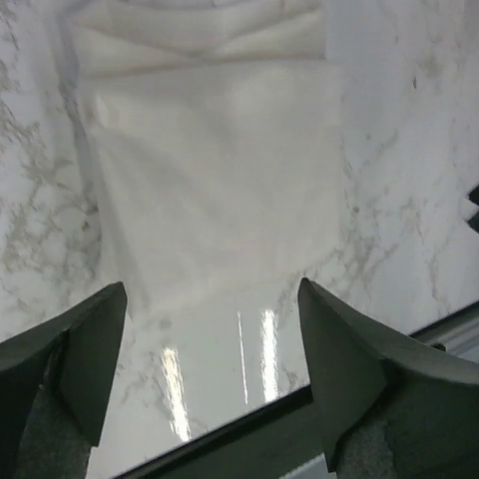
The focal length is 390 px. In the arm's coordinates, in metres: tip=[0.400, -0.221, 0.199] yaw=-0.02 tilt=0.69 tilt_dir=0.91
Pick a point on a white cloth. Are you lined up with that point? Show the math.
White cloth: at (210, 107)
Where the gripper would land, going straight down: (117, 204)
Error right in the image ~ 0.075 m
Error up in the image ~ 0.065 m
Image right, in the arm's axes = (cos(yaw), sin(yaw)) = (cos(-0.02), sin(-0.02)) = (1.000, -0.020)
Image up, in the arm's axes = (-sin(yaw), cos(yaw)) = (0.020, 1.000)
Move = error right * image right + error up * image up = 0.075 * (1.000, -0.020) + 0.065 * (0.020, 1.000) = (0.076, 0.064) m
New position = tip + move = (0.400, -0.221) + (0.076, 0.064) = (0.476, -0.157) m
Distance to move = sqrt(0.076**2 + 0.064**2) = 0.099 m
Lined up (within 0.02 m)? 0.099 >= 0.02, so no
